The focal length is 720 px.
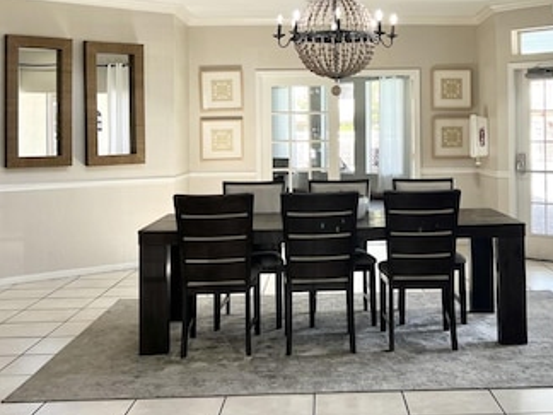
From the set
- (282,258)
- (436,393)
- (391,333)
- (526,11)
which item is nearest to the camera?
(436,393)

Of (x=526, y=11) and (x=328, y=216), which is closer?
(x=328, y=216)

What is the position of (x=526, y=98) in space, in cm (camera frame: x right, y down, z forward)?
(256, -111, 708)

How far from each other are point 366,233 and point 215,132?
4192 millimetres

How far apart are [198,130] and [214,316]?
361cm

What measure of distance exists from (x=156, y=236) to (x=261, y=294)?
5.89ft

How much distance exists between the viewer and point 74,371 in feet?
14.1

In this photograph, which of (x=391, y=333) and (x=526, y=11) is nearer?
(x=391, y=333)

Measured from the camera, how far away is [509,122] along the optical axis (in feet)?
23.6

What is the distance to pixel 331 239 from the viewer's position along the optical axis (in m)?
4.28

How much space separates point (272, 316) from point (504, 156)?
11.1 ft

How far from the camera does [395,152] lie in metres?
12.4

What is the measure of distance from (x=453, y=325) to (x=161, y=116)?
4215 millimetres

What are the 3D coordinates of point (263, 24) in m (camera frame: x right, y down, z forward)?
(-0.15, -2.10, 8.15)

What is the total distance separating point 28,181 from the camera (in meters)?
6.82

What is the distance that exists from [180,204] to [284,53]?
171 inches

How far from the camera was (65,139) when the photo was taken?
6890 millimetres

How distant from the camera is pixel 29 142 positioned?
6.82m

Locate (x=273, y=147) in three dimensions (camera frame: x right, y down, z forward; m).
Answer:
(-0.02, -0.70, 8.39)

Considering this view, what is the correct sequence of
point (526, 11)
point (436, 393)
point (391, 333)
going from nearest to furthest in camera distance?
point (436, 393)
point (391, 333)
point (526, 11)

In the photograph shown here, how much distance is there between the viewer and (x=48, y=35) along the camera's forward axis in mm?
6770

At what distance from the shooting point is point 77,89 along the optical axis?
275 inches

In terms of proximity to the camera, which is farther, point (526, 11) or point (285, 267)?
point (526, 11)
